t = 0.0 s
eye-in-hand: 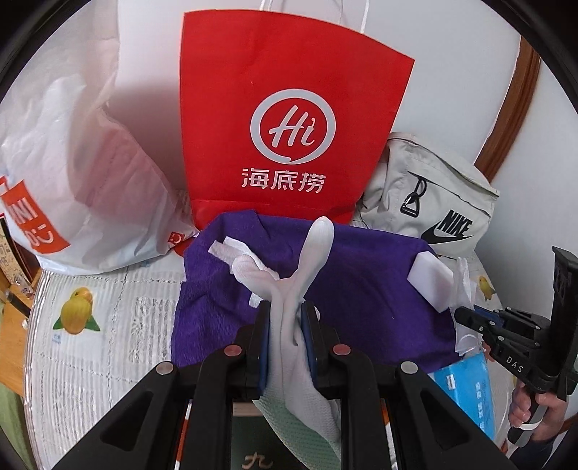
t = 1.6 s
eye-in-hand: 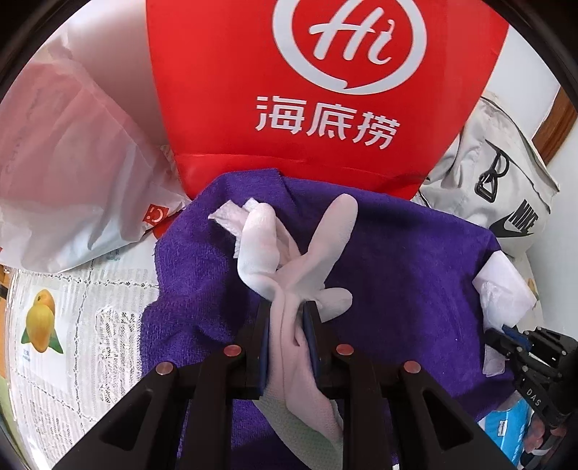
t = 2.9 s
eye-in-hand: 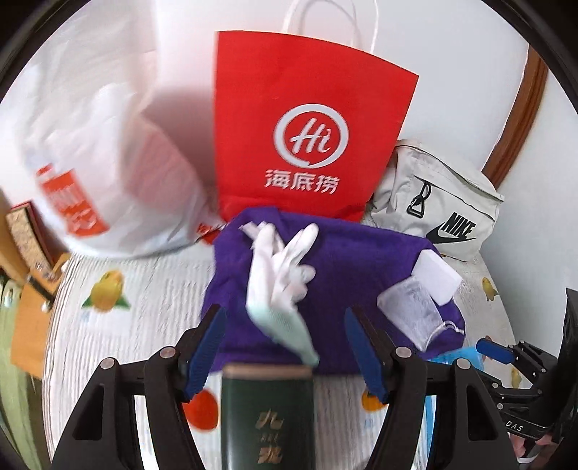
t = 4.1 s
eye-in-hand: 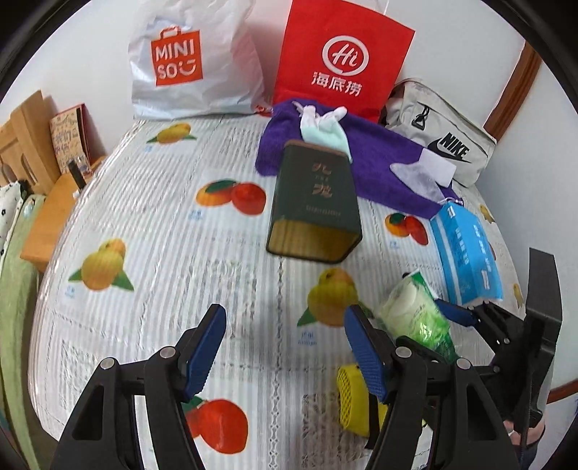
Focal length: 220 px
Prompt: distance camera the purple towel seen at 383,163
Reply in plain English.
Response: The purple towel seen at 383,163 sits about 36 cm away.

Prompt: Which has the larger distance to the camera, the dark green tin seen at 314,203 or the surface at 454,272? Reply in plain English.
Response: The surface at 454,272 is further away.

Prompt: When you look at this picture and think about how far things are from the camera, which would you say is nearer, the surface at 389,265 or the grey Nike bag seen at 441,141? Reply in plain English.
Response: That's the surface at 389,265.

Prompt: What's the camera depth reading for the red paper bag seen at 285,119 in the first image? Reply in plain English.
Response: 19 cm from the camera.

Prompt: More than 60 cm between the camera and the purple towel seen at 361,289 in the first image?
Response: no

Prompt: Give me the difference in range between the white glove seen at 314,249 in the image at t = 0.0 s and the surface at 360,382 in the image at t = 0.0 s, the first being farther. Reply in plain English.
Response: I'd say 8 cm.

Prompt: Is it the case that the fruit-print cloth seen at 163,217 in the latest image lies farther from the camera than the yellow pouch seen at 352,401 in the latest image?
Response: yes

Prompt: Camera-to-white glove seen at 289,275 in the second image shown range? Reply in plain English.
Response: Maybe 12 cm.

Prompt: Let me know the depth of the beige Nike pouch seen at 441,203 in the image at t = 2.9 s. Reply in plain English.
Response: I'd estimate 31 cm.

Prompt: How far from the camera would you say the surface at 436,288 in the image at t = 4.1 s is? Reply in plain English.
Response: Depth: 25 cm.

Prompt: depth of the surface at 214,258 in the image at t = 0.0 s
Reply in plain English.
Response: It's about 23 cm away.

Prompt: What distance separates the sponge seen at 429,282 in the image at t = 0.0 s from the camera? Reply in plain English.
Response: It's about 27 cm away.

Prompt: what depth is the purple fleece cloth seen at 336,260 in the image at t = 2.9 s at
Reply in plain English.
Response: Estimated at 32 cm.

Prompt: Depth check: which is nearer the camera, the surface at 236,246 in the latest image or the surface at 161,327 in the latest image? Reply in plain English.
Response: The nearer one is the surface at 161,327 in the latest image.

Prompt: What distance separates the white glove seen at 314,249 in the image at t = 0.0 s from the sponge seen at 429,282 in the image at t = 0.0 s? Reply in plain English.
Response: ~23 cm

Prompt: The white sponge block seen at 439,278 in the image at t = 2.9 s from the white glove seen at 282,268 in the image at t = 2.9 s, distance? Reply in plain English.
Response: Best guess: 24 cm.

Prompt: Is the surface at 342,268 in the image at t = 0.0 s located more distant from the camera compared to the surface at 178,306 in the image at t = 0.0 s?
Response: yes

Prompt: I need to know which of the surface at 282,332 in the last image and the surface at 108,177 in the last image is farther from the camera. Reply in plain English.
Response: The surface at 108,177 in the last image, it's more distant.

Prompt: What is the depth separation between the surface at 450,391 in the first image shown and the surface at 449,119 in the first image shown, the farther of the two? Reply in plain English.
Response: Around 16 cm deeper.

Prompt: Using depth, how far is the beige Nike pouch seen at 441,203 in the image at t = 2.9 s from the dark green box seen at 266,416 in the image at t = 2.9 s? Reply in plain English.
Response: roughly 40 cm

